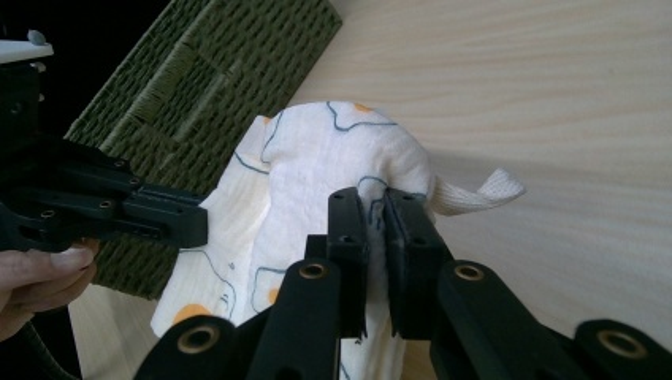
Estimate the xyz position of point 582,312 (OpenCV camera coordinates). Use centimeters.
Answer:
(10.3, 5.1, 14.2)

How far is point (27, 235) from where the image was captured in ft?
0.519

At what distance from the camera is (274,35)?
1.201 ft

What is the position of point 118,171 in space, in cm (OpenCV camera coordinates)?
(-12.7, -1.1, 20.0)

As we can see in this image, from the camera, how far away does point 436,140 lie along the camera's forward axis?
23.4 cm

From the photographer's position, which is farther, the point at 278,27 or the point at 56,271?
the point at 278,27

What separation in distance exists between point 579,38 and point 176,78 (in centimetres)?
31.5

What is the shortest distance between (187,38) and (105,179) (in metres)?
0.185

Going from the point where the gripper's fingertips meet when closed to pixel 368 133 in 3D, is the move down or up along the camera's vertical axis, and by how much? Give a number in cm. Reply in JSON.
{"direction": "up", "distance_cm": 2.7}

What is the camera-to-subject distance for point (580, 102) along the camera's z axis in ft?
0.613

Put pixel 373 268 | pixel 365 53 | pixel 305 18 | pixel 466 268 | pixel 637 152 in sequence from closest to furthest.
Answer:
pixel 466 268 < pixel 373 268 < pixel 637 152 < pixel 365 53 < pixel 305 18

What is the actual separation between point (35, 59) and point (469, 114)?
24.9 centimetres

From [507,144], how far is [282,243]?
0.474 ft

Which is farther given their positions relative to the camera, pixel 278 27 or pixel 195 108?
pixel 278 27

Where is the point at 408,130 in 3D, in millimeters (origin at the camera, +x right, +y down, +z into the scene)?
(54, -44, 255)

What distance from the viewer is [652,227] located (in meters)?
0.142

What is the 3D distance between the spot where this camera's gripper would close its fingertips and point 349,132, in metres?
0.036

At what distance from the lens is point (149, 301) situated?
36.3 cm

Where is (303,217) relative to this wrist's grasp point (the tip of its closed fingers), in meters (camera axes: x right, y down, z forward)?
(-0.021, 0.004, 0.020)

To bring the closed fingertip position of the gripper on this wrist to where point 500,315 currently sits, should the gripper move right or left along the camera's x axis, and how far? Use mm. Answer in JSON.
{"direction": "right", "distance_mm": 18}

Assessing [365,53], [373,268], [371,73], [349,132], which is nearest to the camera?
[373,268]

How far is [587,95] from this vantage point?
0.611ft

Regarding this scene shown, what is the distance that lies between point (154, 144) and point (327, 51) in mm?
215

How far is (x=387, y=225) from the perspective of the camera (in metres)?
0.093

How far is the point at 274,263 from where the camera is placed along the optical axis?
14.1 cm

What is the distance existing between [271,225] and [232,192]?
38mm

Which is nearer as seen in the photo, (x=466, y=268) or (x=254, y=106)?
(x=466, y=268)
